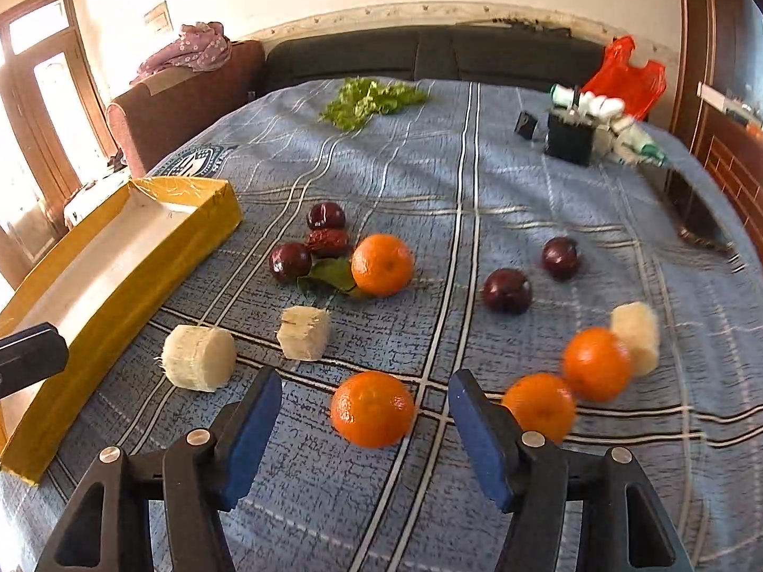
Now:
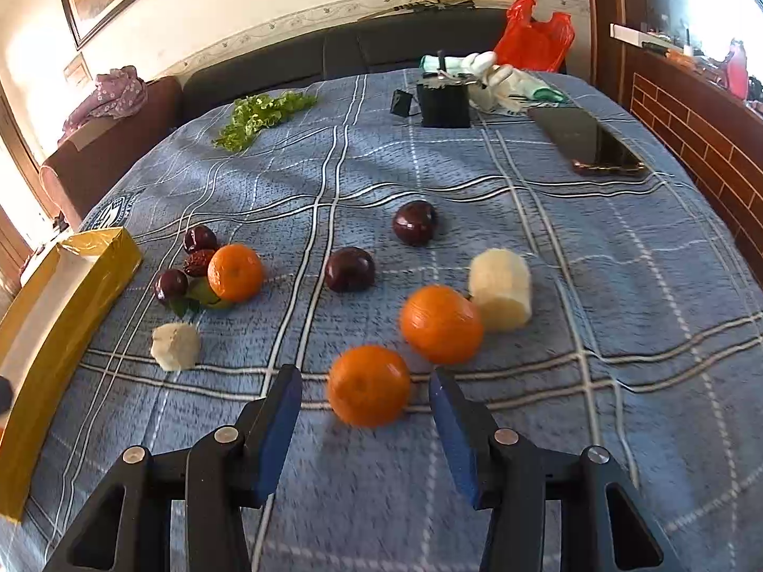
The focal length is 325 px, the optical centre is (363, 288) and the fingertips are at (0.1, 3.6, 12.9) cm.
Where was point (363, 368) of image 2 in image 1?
[549, 395]
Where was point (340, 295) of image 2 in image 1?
[492, 313]
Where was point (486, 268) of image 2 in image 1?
[633, 319]
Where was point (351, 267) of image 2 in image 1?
[513, 289]
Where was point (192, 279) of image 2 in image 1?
[318, 259]
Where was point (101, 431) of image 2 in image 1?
[178, 411]
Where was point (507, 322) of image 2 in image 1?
[639, 371]
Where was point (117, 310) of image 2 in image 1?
[206, 271]
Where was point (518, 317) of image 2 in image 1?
[648, 368]
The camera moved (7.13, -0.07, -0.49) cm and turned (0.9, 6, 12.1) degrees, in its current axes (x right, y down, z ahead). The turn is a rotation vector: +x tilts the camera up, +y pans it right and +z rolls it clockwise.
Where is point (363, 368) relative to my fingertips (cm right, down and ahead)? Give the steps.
Match in image 1: (549, 395)
Lens distortion: too large to triangulate
Depth by eye ≈ 12.4 cm
Right of the camera = (x − centre x) × depth ÷ focal length = (363 − 363) × 12.4 ÷ 325 = 0.0 cm
Down from the camera = (y − centre y) × depth ÷ focal length = (368 − 288) × 12.4 ÷ 325 = 3.1 cm
From the fingertips = (right, down, depth) − fingertips = (0.0, 3.1, 12.4) − (0.1, 3.6, 12.9) = (-0.1, -0.5, -0.5) cm
Would the fingertips close on that exact spot? yes
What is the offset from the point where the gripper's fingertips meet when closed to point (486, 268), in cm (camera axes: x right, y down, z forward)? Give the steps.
Match in image 1: (633, 319)
Lens distortion: too large to triangulate
Depth by eye ≈ 14.9 cm
Right of the camera ≈ 6.0 cm
Down from the camera ≈ -1.0 cm
From the fingertips = (right, down, depth) − fingertips = (6.0, -1.0, 14.9) − (0.1, 3.6, 12.9) = (5.9, -4.6, 2.0) cm
Would the fingertips close on that exact spot? no
